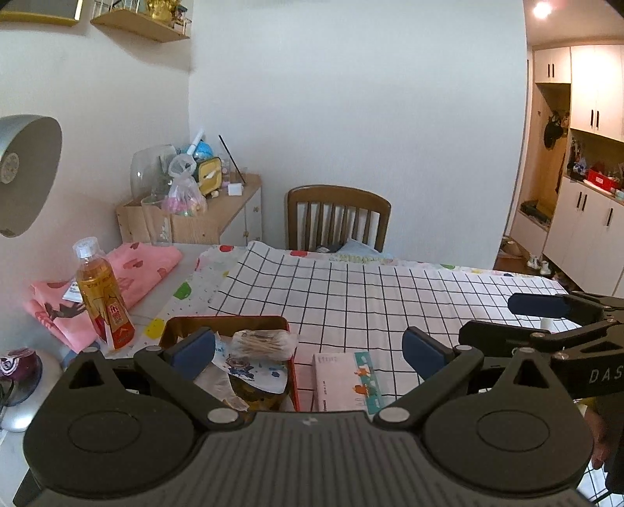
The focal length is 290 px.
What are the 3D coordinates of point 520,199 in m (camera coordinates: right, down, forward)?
(2.371, -0.684, 2.606)

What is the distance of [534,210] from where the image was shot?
2335 mm

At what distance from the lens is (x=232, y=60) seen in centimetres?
104.7

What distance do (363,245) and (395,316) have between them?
2.449 ft

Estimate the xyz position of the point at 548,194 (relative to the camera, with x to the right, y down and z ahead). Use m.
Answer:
(2.526, -0.689, 2.260)

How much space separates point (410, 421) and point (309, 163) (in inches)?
51.01

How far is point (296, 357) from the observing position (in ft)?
1.424

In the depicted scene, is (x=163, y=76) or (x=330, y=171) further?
(x=330, y=171)

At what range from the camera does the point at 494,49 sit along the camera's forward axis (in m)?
0.905

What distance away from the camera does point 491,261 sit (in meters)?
1.433

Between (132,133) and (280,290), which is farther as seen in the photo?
(132,133)

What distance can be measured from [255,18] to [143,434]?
1.446 metres

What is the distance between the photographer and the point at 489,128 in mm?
1105

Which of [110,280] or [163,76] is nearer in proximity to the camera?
[110,280]

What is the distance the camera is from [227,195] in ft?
3.576

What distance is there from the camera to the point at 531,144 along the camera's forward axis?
7.532ft

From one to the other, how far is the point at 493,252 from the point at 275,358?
1.527 meters
